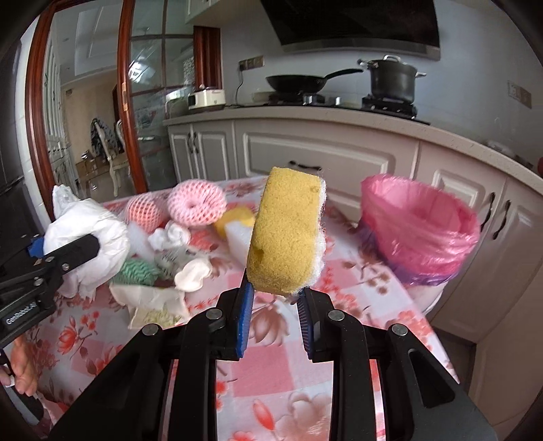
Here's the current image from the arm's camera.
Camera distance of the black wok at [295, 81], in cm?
Estimated at 77.7cm.
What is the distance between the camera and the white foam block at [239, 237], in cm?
Approximately 27.5cm.
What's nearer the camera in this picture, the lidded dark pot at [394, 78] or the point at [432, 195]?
It's the point at [432, 195].
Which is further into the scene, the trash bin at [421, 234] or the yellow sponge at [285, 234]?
The trash bin is farther.
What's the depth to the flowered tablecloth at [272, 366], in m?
I'd estimate 0.174m.
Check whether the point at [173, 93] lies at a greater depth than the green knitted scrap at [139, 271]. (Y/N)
Y
